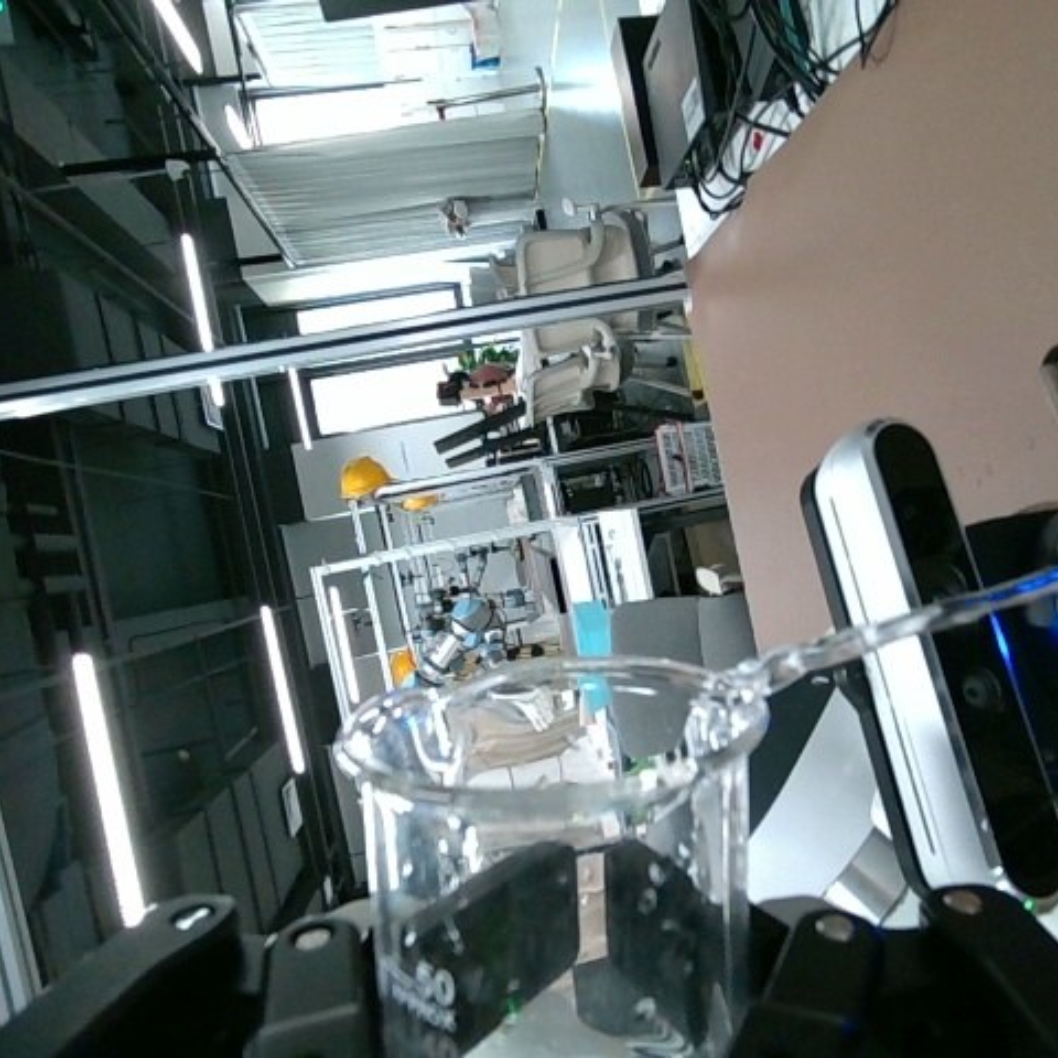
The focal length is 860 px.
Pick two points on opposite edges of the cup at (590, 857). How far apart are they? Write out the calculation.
True span ~ 4.4 cm
Edge pixels: (369, 857), (743, 857)
Apparent span = 743 - 369 = 374 px
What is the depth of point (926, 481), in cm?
20.3
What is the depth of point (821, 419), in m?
0.962
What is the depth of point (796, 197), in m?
0.903
